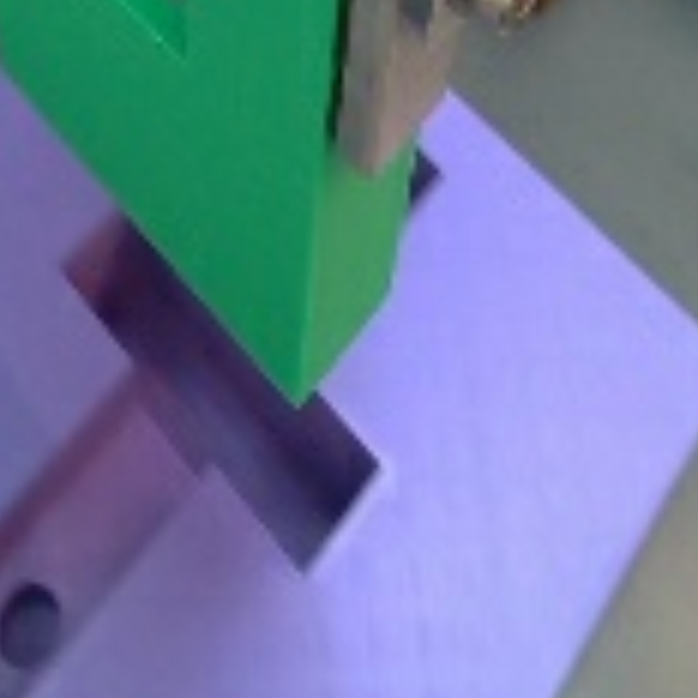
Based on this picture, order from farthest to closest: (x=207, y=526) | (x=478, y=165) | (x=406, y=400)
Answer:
(x=478, y=165), (x=406, y=400), (x=207, y=526)

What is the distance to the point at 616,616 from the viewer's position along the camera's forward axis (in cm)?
33.1

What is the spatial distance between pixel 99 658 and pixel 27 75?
0.378 feet

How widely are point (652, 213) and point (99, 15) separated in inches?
10.85

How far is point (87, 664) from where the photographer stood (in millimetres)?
247

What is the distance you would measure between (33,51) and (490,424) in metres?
0.156

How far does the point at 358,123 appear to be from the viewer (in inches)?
5.40

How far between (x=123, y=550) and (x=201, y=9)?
0.539 ft

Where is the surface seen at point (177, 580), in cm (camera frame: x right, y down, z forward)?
(-4.7, 4.7, 25.8)

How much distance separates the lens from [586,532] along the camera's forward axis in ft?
0.921

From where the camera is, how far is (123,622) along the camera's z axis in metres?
0.252

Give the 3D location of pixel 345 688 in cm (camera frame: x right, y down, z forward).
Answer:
(-0.2, 6.6, 25.6)

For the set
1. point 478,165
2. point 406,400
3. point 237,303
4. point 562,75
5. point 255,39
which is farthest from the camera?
point 562,75

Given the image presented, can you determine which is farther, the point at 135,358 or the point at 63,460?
the point at 135,358

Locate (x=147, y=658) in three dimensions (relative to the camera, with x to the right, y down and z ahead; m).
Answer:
(-0.053, 0.061, 0.250)

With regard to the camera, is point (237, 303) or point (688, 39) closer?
point (237, 303)

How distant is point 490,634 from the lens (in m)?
0.267

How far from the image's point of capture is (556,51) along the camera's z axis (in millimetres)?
417

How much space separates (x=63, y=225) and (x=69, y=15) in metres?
0.115

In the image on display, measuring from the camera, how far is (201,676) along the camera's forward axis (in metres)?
0.251

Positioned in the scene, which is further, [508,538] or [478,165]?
[478,165]

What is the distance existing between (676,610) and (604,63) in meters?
0.178

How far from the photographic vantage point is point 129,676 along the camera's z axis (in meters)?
0.248
